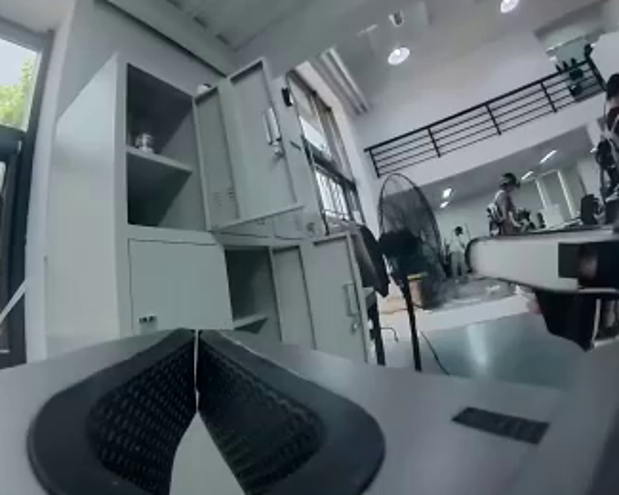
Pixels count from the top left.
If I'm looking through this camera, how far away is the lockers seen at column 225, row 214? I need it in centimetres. Looks like 69.4 centimetres.
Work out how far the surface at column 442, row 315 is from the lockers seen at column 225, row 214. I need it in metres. Around 4.603 metres.
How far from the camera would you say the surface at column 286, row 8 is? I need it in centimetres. The surface at column 286, row 8 sits about 155.6 centimetres away.
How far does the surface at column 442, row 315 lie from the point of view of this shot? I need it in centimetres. About 457.1 centimetres from the camera.
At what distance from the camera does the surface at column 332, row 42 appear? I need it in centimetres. 167.9 centimetres, roughly.
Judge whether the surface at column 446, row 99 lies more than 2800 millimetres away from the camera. Yes.
